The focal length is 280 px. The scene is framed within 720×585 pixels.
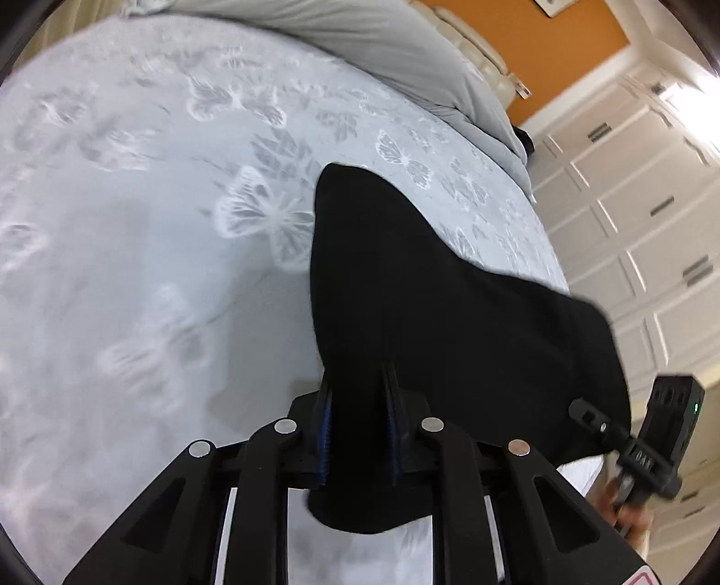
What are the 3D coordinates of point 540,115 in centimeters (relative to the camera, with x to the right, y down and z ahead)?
(143.4, -143.2, 158.5)

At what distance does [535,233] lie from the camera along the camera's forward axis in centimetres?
83.2

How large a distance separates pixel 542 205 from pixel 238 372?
6.848ft

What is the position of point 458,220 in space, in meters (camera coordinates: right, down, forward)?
(0.166, -0.123, 0.448)

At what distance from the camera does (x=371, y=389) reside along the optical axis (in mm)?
113

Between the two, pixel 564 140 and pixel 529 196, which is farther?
pixel 564 140

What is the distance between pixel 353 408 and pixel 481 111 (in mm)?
1103

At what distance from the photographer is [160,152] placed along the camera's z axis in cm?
18.9

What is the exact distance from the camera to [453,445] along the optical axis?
67 mm

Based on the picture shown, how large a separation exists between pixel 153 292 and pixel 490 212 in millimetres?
641

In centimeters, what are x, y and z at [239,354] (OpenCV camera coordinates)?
(-7.8, 4.0, 16.9)

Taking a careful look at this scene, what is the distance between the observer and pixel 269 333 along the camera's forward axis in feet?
0.615

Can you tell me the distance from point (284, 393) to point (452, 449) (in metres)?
0.134

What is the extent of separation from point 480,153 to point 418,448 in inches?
42.87

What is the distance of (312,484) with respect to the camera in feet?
0.209

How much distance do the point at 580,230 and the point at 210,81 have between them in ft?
6.220

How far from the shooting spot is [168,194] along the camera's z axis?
0.181 meters

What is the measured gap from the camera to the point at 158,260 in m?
0.159

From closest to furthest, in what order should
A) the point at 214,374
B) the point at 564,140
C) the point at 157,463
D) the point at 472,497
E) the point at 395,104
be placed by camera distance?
the point at 472,497
the point at 157,463
the point at 214,374
the point at 395,104
the point at 564,140

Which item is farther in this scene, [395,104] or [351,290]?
[395,104]

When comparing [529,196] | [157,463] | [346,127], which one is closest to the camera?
[157,463]

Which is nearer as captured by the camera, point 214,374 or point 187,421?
point 187,421

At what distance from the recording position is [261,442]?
0.068m
